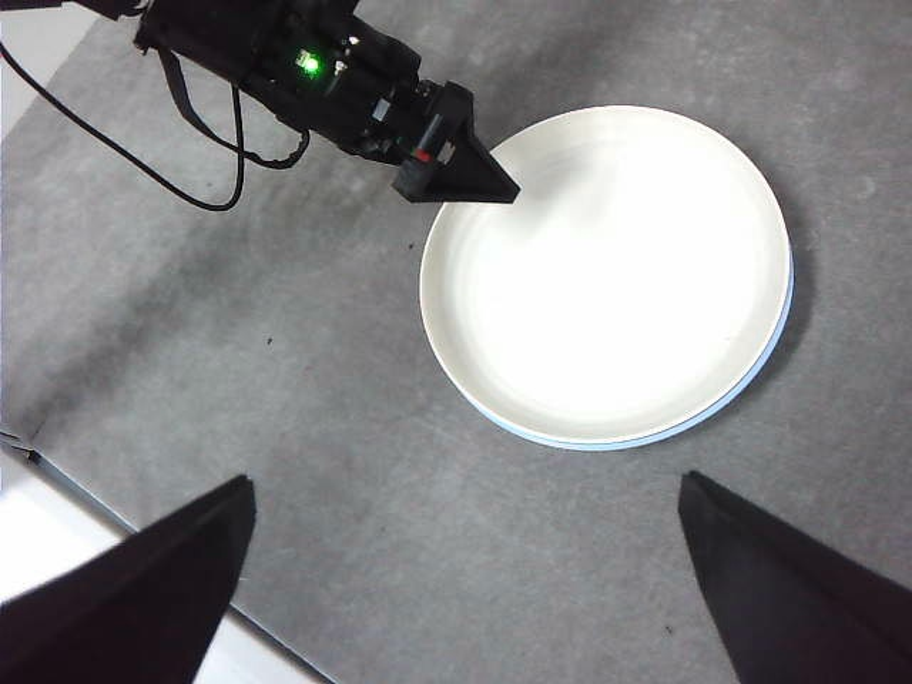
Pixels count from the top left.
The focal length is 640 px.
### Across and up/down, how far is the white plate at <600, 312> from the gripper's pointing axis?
The gripper should go 3.1in right and 1.9in down.

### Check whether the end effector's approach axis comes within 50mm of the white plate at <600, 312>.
nope

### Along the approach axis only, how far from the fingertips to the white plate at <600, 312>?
It's 10.0in.

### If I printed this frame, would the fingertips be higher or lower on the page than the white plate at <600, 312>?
The fingertips are lower in the frame.

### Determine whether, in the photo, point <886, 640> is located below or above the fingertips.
Point <886, 640> appears below the fingertips in the photo.

